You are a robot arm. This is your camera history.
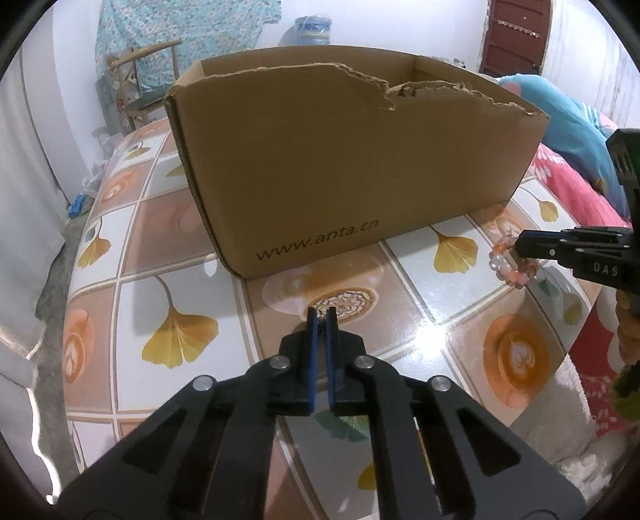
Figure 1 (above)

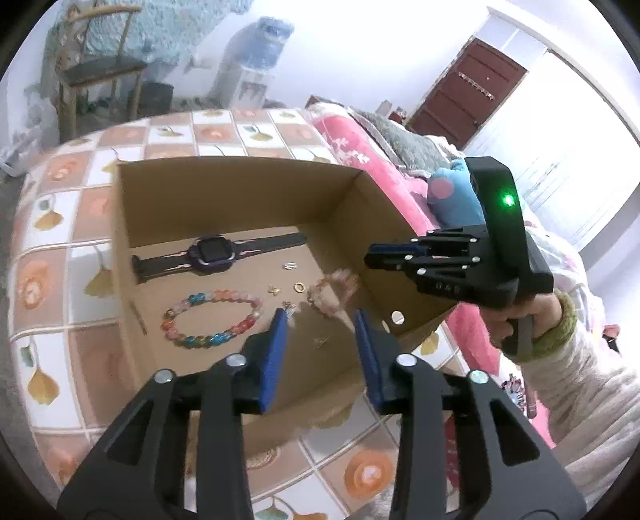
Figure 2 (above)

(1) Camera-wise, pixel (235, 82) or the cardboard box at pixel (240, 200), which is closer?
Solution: The cardboard box at pixel (240, 200)
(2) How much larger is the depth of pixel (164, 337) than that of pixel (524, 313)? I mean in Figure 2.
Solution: 2.7 centimetres
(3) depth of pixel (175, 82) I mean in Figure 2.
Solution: 111.0 centimetres
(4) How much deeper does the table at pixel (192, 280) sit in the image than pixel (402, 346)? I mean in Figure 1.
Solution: 2.2 centimetres
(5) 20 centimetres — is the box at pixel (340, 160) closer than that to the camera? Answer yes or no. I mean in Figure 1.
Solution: Yes
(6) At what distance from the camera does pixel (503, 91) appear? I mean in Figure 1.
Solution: 16.5 centimetres
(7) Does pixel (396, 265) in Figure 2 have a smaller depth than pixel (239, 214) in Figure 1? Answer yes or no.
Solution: No
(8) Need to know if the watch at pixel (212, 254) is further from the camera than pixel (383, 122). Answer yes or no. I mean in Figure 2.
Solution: No
